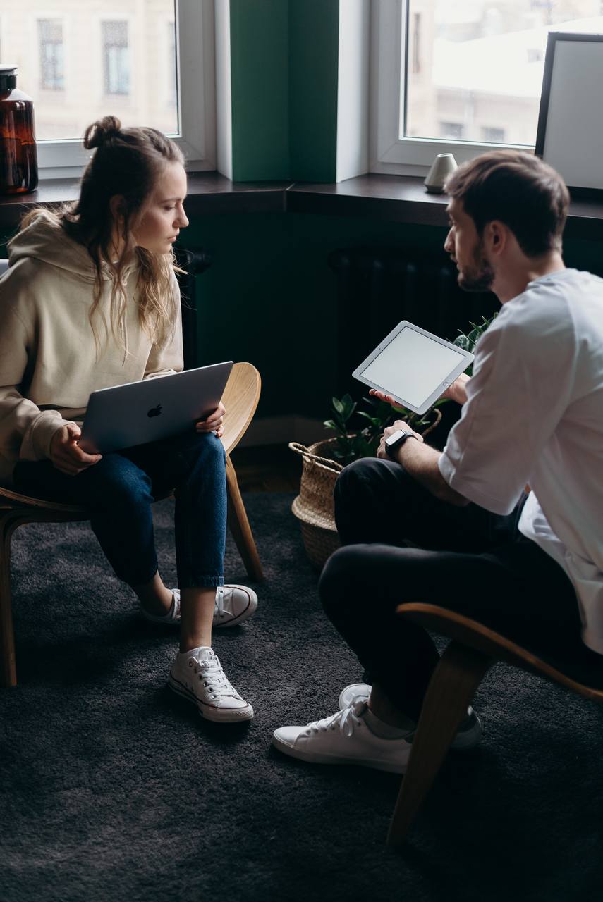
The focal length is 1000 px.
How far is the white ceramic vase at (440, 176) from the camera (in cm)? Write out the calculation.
Edge pixels: (451, 153), (429, 193)
Actual span ~ 12.0 cm
Span in the image = sqrt((451 - 429)**2 + (193 - 153)**2) = 46 px
Distance from the camera = focal length * actual span / span in the image = 1000 * 12.0 / 46 = 260.9 cm
